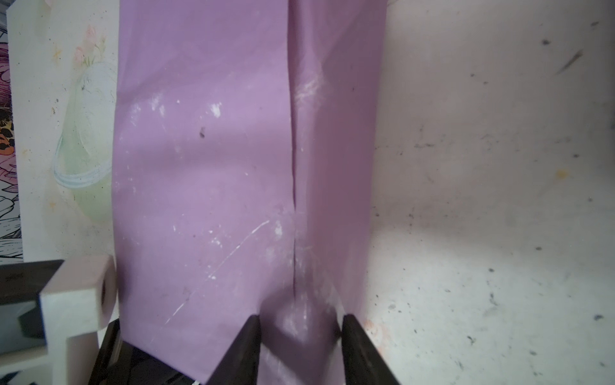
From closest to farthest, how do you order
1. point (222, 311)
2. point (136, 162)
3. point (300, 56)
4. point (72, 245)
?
point (300, 56)
point (222, 311)
point (136, 162)
point (72, 245)

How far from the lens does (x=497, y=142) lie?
0.118m

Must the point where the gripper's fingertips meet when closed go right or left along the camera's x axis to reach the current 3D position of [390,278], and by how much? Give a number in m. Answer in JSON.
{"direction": "right", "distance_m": 0.060}

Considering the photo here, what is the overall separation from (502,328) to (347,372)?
103mm

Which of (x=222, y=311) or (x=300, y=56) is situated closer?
(x=300, y=56)

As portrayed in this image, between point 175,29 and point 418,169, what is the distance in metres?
0.149

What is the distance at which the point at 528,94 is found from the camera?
112 mm

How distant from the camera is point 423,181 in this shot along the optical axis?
5.23 inches

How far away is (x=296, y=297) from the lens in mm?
80

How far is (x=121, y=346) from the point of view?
161 mm

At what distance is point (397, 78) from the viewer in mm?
136

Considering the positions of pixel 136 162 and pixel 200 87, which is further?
pixel 136 162

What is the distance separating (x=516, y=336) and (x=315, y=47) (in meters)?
0.170

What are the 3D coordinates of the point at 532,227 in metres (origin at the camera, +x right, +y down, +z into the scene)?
(0.122, 0.011, 0.113)

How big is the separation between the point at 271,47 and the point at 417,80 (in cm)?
10.0

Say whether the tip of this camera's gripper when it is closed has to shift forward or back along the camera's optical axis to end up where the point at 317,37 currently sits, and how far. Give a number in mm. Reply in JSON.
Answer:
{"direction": "back", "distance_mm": 18}

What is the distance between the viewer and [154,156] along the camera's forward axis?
0.112 meters

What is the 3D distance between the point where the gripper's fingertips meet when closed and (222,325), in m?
0.035

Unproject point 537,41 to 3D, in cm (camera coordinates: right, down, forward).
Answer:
(12.0, -7.7, 10.9)

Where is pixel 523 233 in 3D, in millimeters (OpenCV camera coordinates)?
(119, 14, 115)

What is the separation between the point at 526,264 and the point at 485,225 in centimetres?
2.6

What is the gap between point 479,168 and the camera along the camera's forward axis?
4.78 inches

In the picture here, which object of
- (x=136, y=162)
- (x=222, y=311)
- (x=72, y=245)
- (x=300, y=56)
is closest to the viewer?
(x=300, y=56)

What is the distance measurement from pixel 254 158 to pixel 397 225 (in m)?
0.102

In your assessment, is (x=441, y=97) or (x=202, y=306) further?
(x=441, y=97)

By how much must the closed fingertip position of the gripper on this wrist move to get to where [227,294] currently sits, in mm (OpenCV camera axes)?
(-31, -14, 0)

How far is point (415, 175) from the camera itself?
0.441ft
